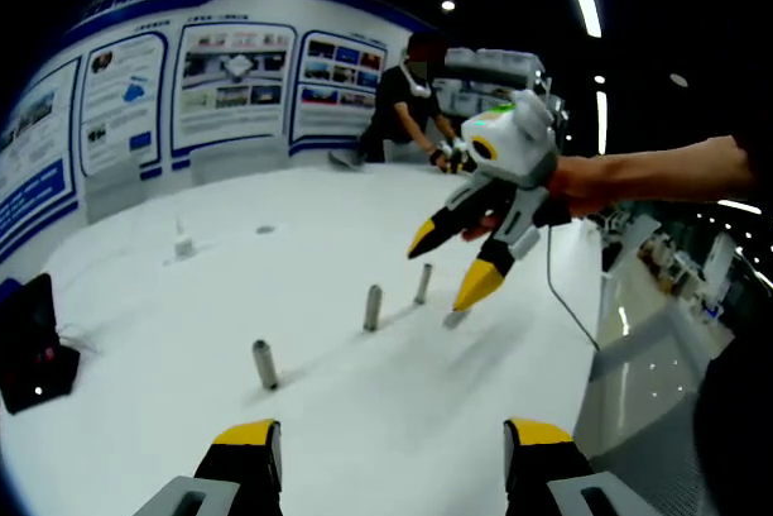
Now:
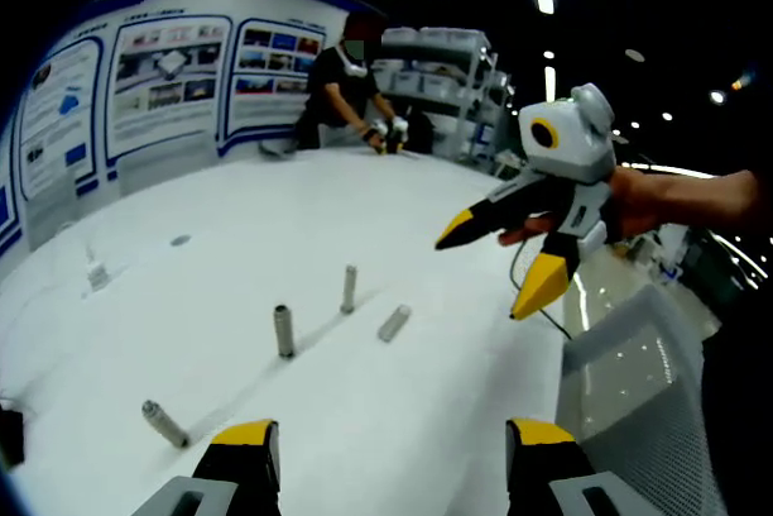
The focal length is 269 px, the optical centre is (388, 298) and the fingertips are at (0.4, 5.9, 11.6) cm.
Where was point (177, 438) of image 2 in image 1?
[270, 380]
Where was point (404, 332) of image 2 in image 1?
[462, 327]
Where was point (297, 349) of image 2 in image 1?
[379, 326]
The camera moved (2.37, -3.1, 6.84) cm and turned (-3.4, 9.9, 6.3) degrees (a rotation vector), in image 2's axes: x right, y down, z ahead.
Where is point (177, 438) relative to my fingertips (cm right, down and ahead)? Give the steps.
In image 1: (270, 380)
Lens distortion: too large to triangulate
Depth ≈ 13.2 cm
Right of the camera ≈ -15.6 cm
Down from the camera ≈ 10.3 cm
From the fingertips = (right, down, depth) - fingertips = (-15.6, 10.3, 13.2) - (0.4, 5.9, 11.6) = (-16.0, 4.4, 1.6) cm
Between the fingers? no
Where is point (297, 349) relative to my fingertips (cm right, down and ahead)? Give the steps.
In image 1: (379, 326)
Lens distortion: too large to triangulate
Depth ≈ 24.8 cm
Right of the camera ≈ -8.8 cm
Down from the camera ≈ 4.9 cm
From the fingertips = (right, down, depth) - fingertips = (-8.8, 4.9, 24.8) - (0.4, 5.9, 11.6) = (-9.2, -1.0, 13.2) cm
Between the fingers? no
